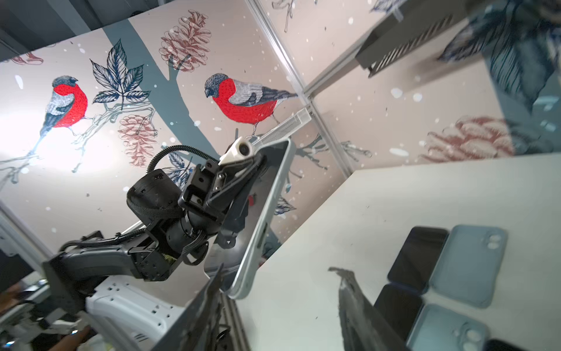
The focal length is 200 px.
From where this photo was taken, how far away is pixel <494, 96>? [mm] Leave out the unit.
451

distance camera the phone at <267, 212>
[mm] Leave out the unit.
174

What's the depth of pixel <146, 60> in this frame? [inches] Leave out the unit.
27.1

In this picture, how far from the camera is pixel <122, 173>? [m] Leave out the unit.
0.646

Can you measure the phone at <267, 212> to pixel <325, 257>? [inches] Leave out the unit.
17.8

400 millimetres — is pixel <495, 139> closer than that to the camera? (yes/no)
no

